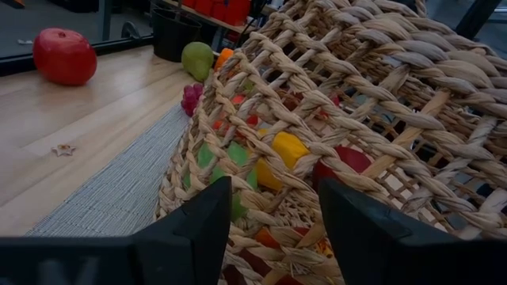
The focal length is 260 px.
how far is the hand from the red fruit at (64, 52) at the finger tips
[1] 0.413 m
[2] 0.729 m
1

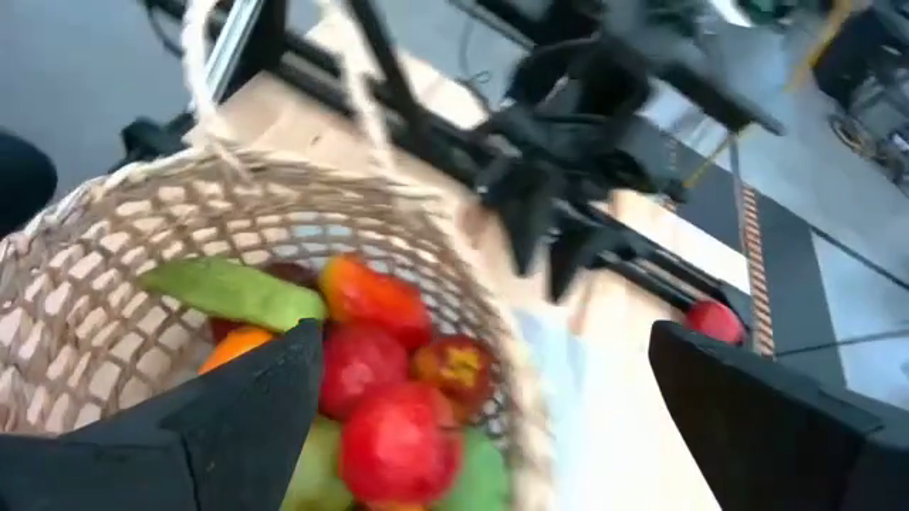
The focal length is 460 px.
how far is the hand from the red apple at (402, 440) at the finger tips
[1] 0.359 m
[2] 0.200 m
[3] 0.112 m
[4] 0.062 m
2

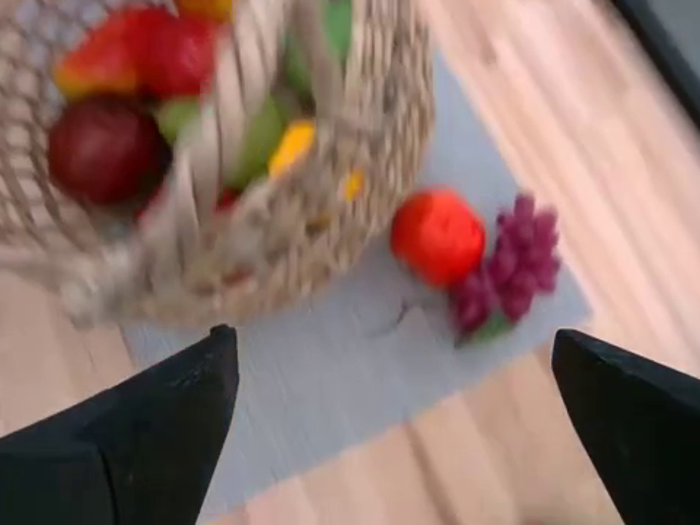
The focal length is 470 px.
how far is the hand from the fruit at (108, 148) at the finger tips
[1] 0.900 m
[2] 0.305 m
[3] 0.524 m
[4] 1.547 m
2

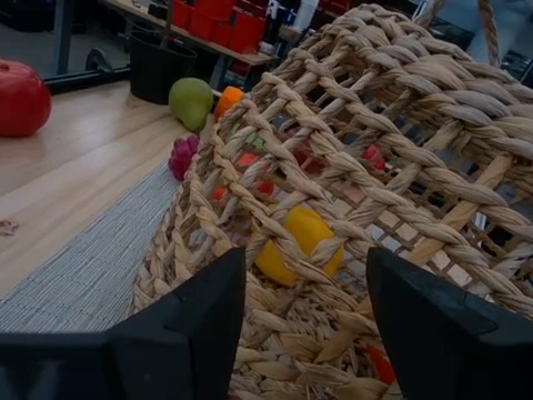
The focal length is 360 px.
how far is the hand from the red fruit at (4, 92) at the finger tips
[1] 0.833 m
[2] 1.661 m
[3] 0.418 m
3

